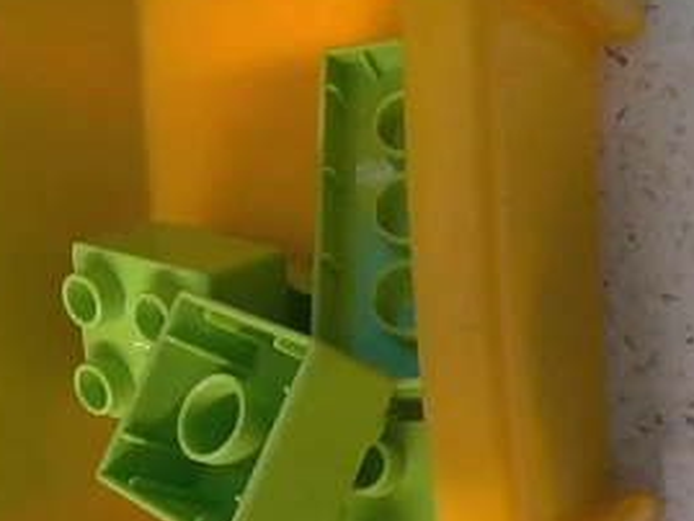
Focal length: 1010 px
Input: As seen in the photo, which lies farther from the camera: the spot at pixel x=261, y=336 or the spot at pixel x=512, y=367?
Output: the spot at pixel x=261, y=336
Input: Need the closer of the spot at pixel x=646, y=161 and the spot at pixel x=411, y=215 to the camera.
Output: the spot at pixel x=411, y=215
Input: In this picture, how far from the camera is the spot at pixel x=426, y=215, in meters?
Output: 0.113 m
